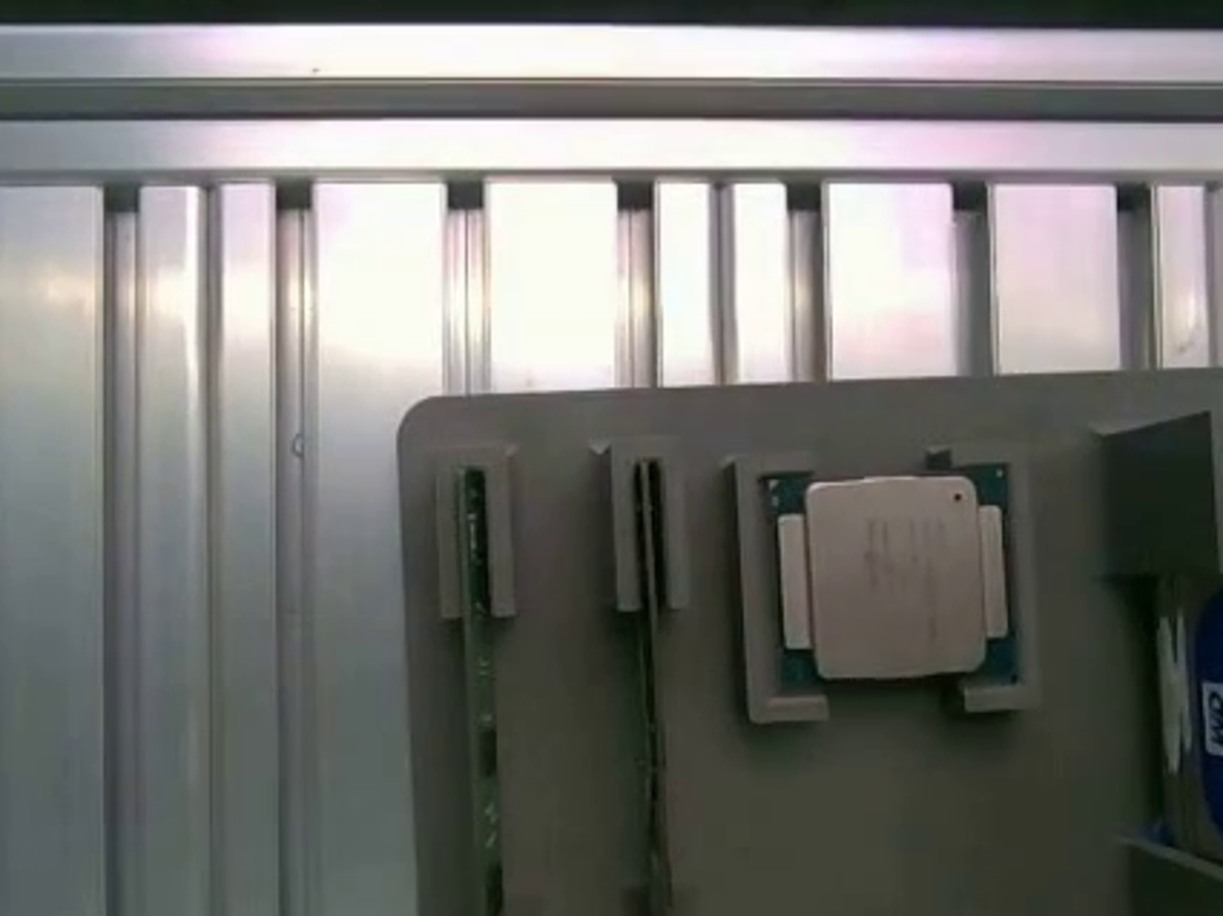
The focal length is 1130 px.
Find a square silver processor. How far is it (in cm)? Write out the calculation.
Pixel: (894, 541)
Edges: (891, 477), (901, 675)
Size in the image = √((901 - 891)² + (675 - 477)²) = 198 px
True size ≈ 4.2 cm
Distance = focal length × true size / size in the image = 1130 × 4.2 / 198 = 24.0 cm
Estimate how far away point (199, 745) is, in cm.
25.4
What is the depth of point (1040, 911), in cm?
25.4
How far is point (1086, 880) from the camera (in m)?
0.254
